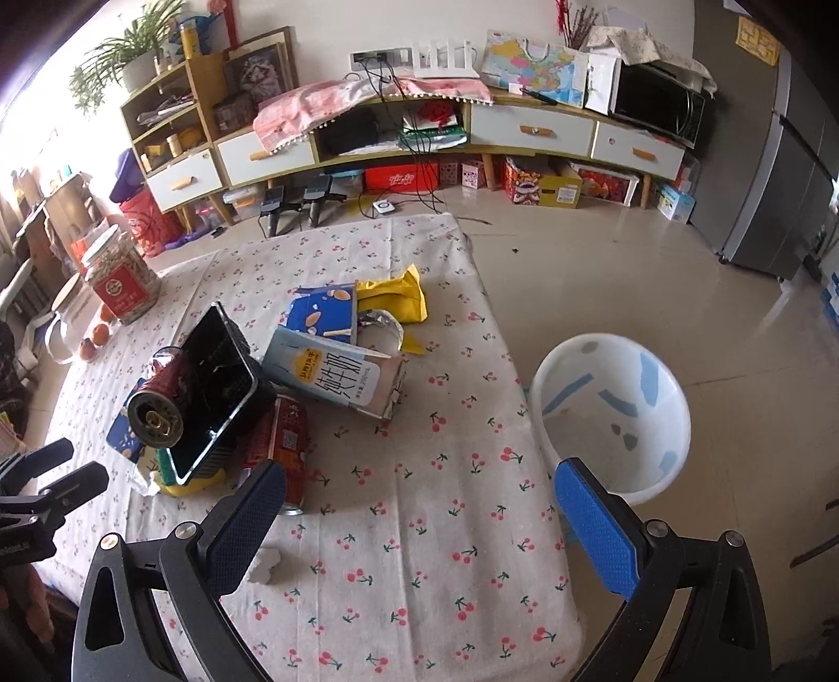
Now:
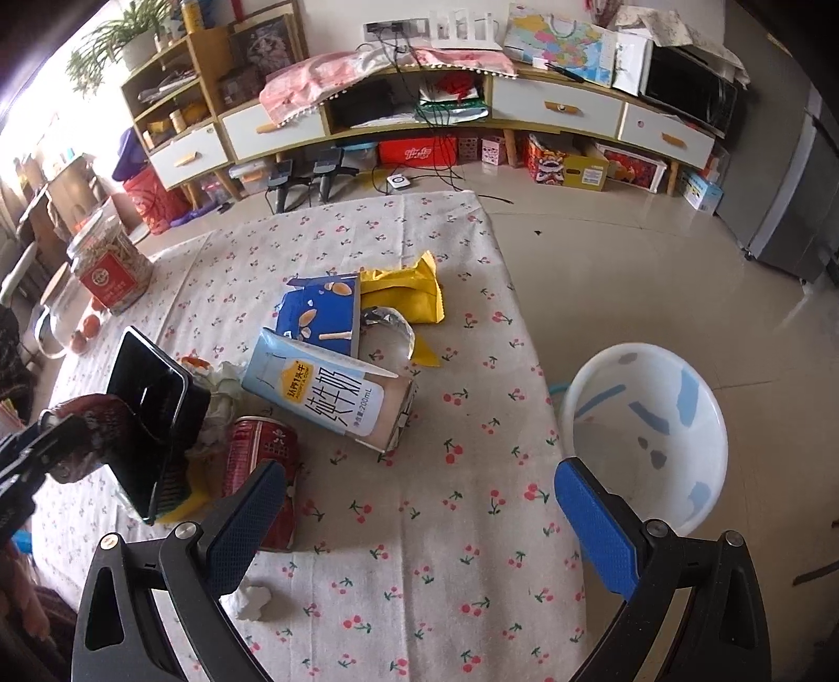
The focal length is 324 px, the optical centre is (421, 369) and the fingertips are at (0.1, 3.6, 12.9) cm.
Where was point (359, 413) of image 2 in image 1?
[360, 387]
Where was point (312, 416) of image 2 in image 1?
[321, 392]
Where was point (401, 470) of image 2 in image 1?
[395, 439]
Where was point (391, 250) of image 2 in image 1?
[381, 265]
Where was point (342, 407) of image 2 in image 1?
[346, 383]
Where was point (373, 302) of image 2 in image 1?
[368, 306]
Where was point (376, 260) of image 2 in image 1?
[368, 273]
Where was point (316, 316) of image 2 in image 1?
[321, 317]
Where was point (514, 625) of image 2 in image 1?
[501, 574]
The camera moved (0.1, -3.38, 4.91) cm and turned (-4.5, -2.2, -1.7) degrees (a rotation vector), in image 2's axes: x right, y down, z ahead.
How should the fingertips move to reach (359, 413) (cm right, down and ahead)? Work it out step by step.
Match in image 1: (360, 387)
Lens distortion: small
Corrected for the turn = (360, 387) rotated by (4.5, 2.2, 1.7) degrees = (373, 360)
Shift in y = 360 - 413 = -53 px
Pixels from centre = 360 - 369 = -9 px
Depth = (focal length * move down - pixels from centre * move ahead) / shift = (324 * (-3.38) - (-9) * 4.91) / (-53) = (-1095.12 - (-44.19)) / (-53) = -1050.93 / (-53) = 19.8 cm
Right of the camera = (x - centre x) * depth / focal length = (359 - 421) * 19.8 / 324 = -3.8 cm
Down from the camera = (y - centre y) * depth / focal length = (413 - 369) * 19.8 / 324 = 2.7 cm
Offset = (right, down, depth) - fingertips = (-3.8, 2.7, 19.8) - (0.1, 3.6, 12.9) = (-3.9, -0.9, 6.9) cm
Is that point where the fingertips would close? no
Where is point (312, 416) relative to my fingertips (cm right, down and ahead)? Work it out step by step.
Match in image 1: (321, 392)
Lens distortion: small
Corrected for the turn = (321, 392) rotated by (4.5, 2.2, 1.7) degrees = (334, 364)
Shift in y = 364 - 416 = -52 px
Pixels from centre = 364 - 369 = -5 px
Depth = (focal length * move down - pixels from centre * move ahead) / shift = (324 * (-3.38) - (-5) * 4.91) / (-52) = (-1095.12 - (-24.55)) / (-52) = -1070.57 / (-52) = 20.6 cm
Right of the camera: about -7.3 cm
Down from the camera: about 3.2 cm
Offset = (right, down, depth) - fingertips = (-7.3, 3.2, 20.6) - (0.1, 3.6, 12.9) = (-7.4, -0.4, 7.7) cm
Is that point where the fingertips would close? no
